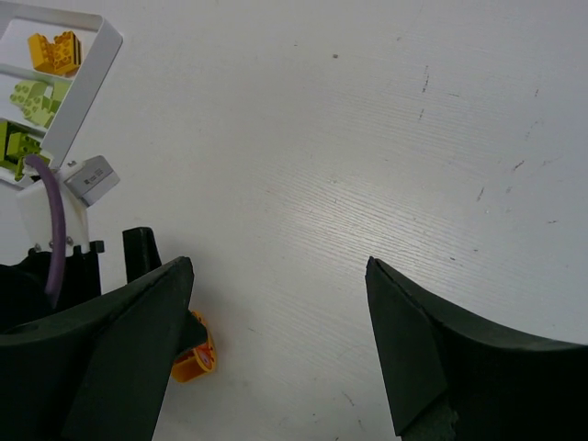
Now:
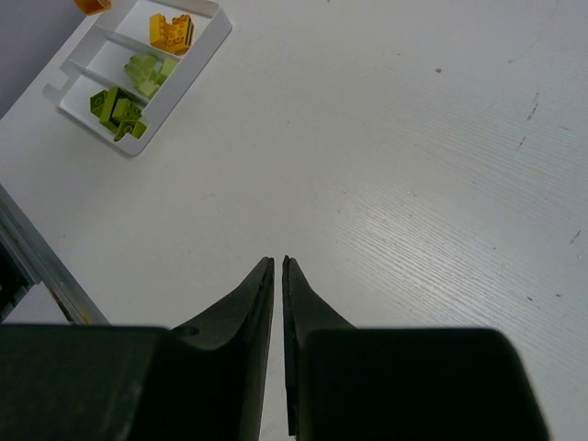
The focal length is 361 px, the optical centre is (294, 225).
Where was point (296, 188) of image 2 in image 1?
[220, 196]
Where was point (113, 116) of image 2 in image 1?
[8, 153]
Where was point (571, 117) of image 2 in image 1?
[459, 84]
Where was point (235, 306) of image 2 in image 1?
on the gripper
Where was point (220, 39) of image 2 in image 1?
[113, 54]
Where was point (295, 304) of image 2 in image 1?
on the gripper
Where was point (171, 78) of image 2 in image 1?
[65, 103]
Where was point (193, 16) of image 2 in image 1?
[77, 32]
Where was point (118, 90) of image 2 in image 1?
[9, 124]
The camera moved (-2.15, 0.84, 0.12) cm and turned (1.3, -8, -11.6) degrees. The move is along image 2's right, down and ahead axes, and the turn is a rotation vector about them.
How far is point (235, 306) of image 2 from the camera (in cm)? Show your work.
Match in image 1: it moves with the camera, so can't triangulate
Depth by eye ≈ 9.3 cm
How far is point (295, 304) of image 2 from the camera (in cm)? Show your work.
Match in image 1: it moves with the camera, so can't triangulate
Depth by eye ≈ 9.5 cm
